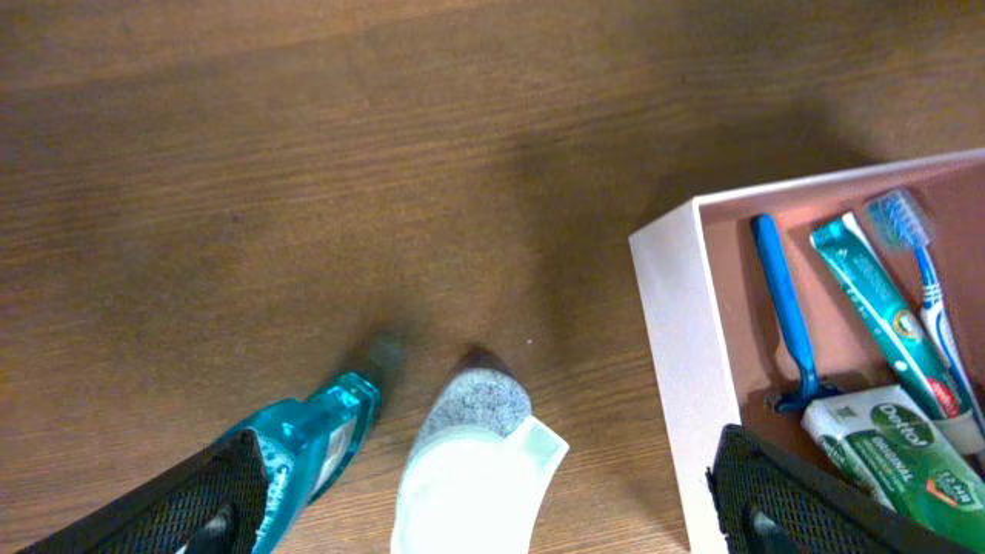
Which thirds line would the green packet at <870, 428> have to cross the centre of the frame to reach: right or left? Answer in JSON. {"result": "left"}
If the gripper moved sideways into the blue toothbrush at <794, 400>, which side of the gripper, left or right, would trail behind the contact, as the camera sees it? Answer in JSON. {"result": "left"}
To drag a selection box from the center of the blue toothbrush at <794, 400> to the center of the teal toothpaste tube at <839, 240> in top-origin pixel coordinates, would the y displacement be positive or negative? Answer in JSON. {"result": "negative"}
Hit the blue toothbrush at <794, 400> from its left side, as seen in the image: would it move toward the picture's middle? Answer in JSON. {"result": "no"}
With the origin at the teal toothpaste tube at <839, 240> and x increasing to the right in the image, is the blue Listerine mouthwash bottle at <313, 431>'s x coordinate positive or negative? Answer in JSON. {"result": "negative"}
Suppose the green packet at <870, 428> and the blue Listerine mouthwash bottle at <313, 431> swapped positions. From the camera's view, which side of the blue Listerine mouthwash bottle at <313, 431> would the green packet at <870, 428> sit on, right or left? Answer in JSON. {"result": "left"}
